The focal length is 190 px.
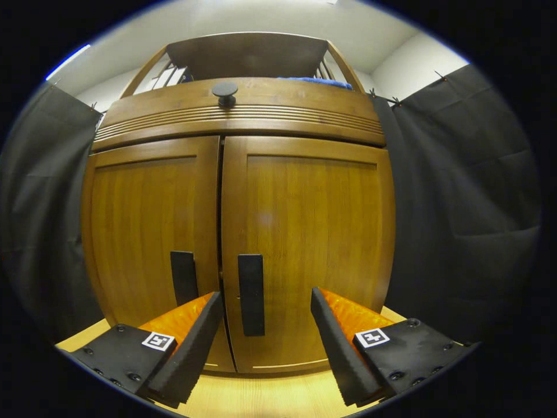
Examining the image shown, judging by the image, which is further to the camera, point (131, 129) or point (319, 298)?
point (131, 129)

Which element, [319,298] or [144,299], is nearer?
[319,298]

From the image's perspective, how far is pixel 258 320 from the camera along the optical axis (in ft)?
0.699

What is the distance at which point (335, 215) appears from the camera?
0.877 ft

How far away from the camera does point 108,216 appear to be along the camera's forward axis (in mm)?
204

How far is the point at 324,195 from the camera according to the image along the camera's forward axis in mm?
266

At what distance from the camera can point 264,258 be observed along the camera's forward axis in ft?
0.818

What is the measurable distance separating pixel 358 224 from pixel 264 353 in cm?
31.7

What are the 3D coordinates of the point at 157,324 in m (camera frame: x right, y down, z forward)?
(-0.073, 0.082, 0.074)

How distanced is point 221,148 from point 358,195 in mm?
227

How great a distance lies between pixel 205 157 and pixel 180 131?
0.077 m

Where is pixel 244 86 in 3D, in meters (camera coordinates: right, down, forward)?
(-0.057, -0.260, 0.268)

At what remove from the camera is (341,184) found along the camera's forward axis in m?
0.271

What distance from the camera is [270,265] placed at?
0.821ft

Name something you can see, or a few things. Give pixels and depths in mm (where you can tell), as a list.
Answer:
- table [250,400]
- shoe cabinet [239,174]: 249 mm

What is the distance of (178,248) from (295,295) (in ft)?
0.624

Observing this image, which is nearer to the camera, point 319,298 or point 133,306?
point 319,298

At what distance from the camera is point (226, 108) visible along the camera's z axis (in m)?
0.258
